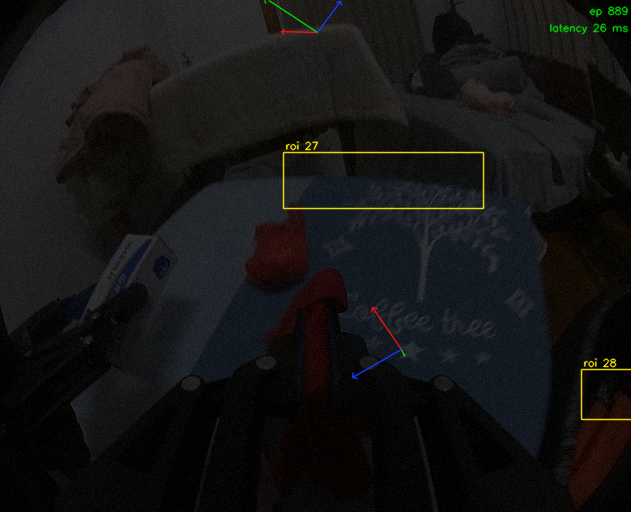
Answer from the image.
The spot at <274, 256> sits 21 centimeters from the camera.
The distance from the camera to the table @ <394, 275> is 21 centimeters.
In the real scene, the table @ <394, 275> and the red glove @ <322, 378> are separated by 14 centimeters, point to point.
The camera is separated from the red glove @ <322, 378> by 9 centimeters.
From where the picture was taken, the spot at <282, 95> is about 49 centimeters away.
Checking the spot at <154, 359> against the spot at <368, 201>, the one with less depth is the spot at <154, 359>.
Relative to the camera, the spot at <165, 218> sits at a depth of 137 centimeters.
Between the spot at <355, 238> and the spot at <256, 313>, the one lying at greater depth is the spot at <355, 238>.
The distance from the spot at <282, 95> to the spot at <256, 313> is 52 centimeters.
